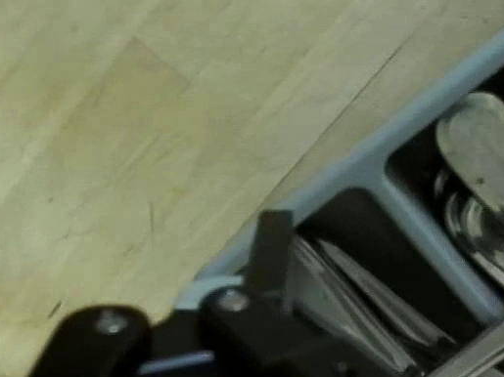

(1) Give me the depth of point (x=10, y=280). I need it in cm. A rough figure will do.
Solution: The camera is separated from point (x=10, y=280) by 27cm.
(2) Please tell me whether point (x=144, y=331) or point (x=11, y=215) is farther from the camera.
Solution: Between point (x=144, y=331) and point (x=11, y=215), the greater distance from the camera belongs to point (x=11, y=215).
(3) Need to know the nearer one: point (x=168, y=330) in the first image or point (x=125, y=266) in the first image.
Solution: Between point (x=125, y=266) in the first image and point (x=168, y=330) in the first image, the nearer to the camera turns out to be point (x=168, y=330) in the first image.
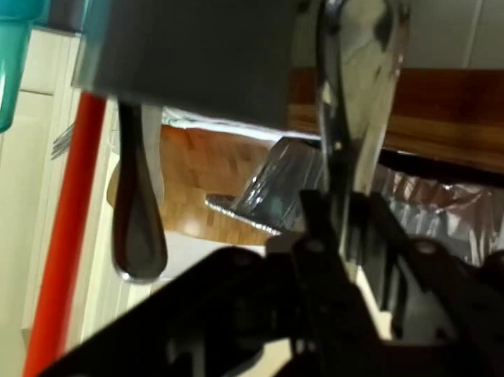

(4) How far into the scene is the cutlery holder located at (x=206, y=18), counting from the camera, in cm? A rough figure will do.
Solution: From where the picture was taken, the cutlery holder located at (x=206, y=18) is about 12cm away.
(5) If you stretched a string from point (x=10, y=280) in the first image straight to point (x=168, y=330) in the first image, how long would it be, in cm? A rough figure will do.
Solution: A string stretched from point (x=10, y=280) in the first image to point (x=168, y=330) in the first image would measure 16cm.
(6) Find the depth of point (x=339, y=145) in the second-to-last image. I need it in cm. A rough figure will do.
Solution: The distance between the lens and point (x=339, y=145) in the second-to-last image is 25cm.
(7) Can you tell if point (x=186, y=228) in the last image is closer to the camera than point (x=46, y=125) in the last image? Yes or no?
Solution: yes
